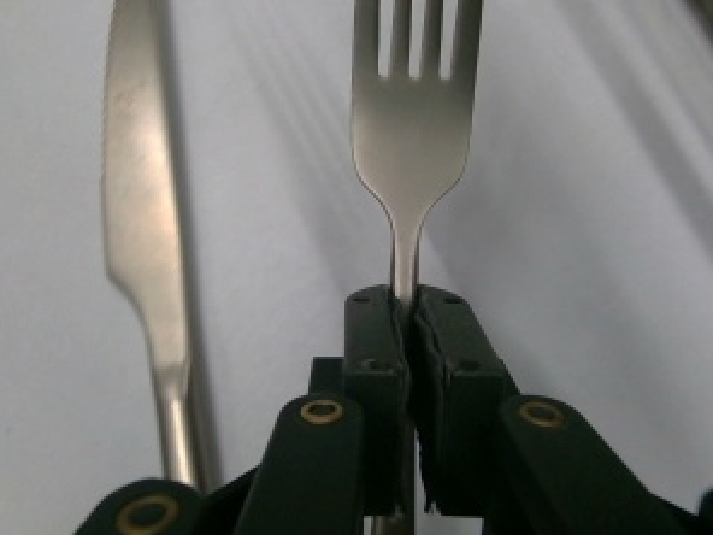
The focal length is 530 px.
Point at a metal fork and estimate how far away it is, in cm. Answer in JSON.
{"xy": [410, 109], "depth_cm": 8.1}
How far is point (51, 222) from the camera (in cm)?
13.5
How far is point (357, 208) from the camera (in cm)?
13.6
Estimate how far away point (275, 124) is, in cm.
13.9
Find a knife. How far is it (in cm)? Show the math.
Location: (138, 179)
Endpoints: (108, 248), (180, 243)
Size in pixels = √((180 - 108)² + (248 - 243)²) = 72 px
True size ≈ 1.9 cm
Depth = focal length · true size / size in pixels = 530 · 1.9 / 72 = 14.0 cm
